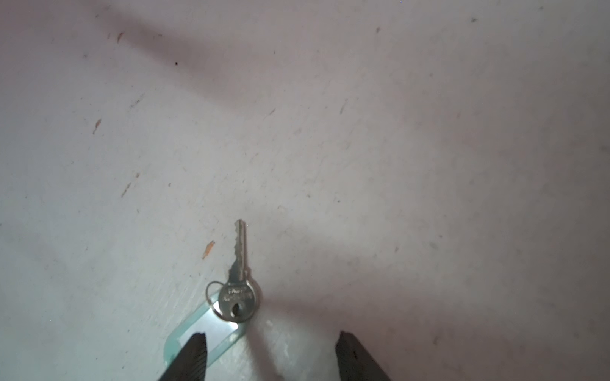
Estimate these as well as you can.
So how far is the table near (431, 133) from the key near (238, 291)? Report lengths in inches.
4 inches
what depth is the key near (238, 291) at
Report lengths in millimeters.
112 millimeters
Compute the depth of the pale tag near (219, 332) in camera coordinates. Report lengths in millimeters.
110 millimeters
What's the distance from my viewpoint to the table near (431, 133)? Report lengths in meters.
0.11 meters
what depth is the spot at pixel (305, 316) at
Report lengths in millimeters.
104 millimeters
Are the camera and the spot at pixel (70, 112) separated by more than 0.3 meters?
no
